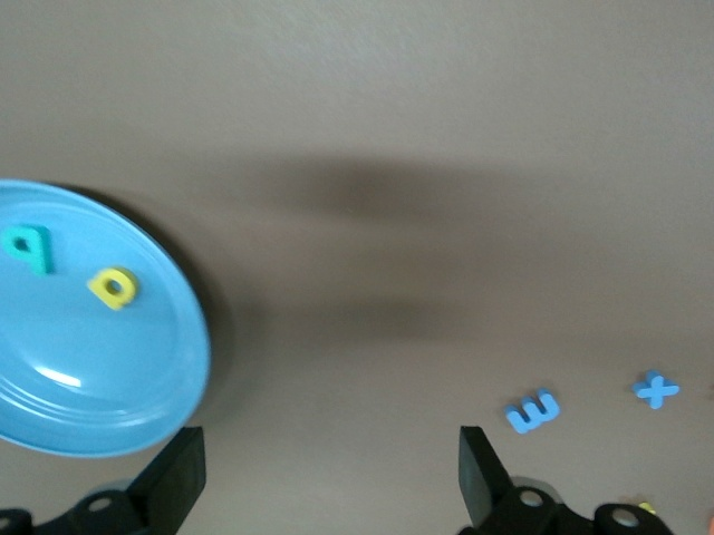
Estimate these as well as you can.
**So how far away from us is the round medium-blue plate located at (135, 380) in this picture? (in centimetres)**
30.7 cm.

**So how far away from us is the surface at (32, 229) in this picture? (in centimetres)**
26.1 cm.

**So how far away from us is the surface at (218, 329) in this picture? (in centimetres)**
30.0 cm.

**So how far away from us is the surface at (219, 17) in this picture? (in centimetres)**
23.0 cm.

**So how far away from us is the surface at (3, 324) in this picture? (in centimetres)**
29.4 cm.

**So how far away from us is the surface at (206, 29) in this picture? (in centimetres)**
23.2 cm.

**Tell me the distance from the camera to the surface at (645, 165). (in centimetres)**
25.9 cm.

